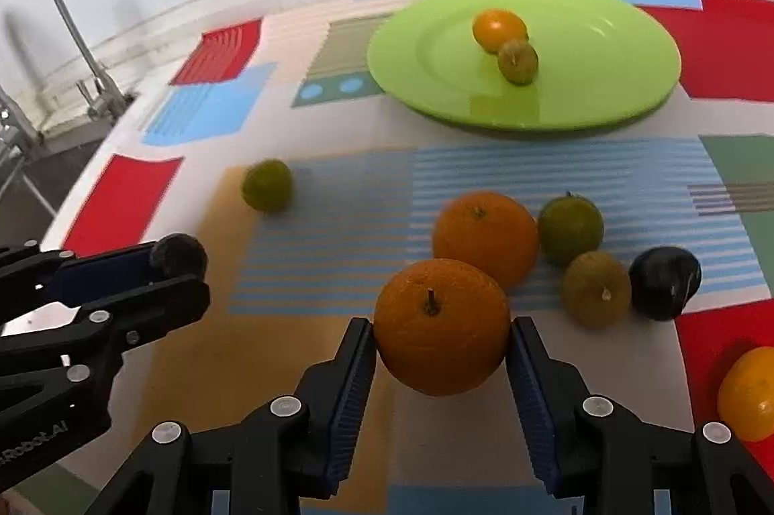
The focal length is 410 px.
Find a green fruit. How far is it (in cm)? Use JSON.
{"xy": [268, 181], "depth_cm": 19.4}
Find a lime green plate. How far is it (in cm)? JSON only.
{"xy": [607, 60], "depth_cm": 25.0}
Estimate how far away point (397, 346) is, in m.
0.10
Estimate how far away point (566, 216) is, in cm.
15.5
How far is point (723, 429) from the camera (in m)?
0.06
